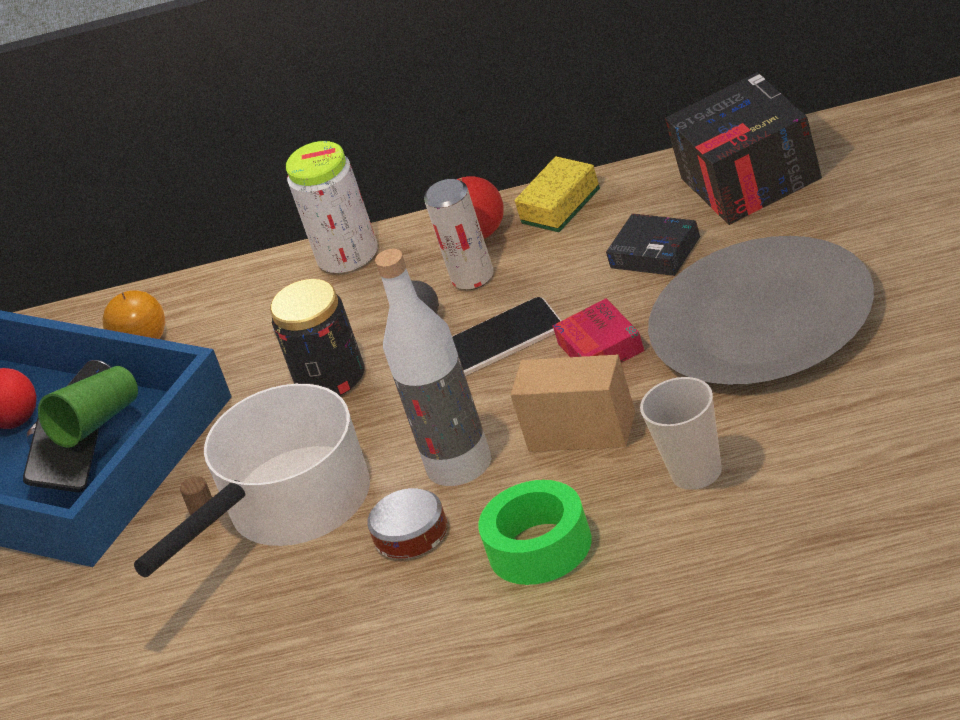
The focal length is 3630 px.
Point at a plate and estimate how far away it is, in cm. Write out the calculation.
Position in the image: (761, 310)
Edge pixels: (650, 337), (872, 282)
Apparent size = sqrt((872 - 650)^2 + (337 - 282)^2) = 229 px
True size ≈ 26.0 cm
Distance = focal length * true size / apparent size = 3630 * 26.0 / 229 = 412.1 cm
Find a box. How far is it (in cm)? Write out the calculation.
Position in the image: (653, 244)
Edge pixels: (614, 239), (691, 248)
Apparent size = sqrt((691 - 614)^2 + (248 - 239)^2) = 78 px
True size ≈ 9.2 cm
Distance = focal length * true size / apparent size = 3630 * 9.2 / 78 = 428.2 cm
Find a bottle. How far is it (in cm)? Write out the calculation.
Position in the image: (430, 381)
Edge pixels: (393, 377), (457, 356)
Apparent size = sqrt((457 - 393)^2 + (377 - 356)^2) = 67 px
True size ≈ 7.4 cm
Distance = focal length * true size / apparent size = 3630 * 7.4 / 67 = 400.9 cm
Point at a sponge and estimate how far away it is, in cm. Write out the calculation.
Position in the image: (557, 194)
Edge pixels: (529, 224), (586, 163)
Apparent size = sqrt((586 - 529)^2 + (224 - 163)^2) = 83 px
True size ≈ 10.4 cm
Distance = focal length * true size / apparent size = 3630 * 10.4 / 83 = 454.8 cm
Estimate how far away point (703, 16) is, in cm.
466.0
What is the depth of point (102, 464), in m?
4.264
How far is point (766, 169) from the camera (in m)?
4.299
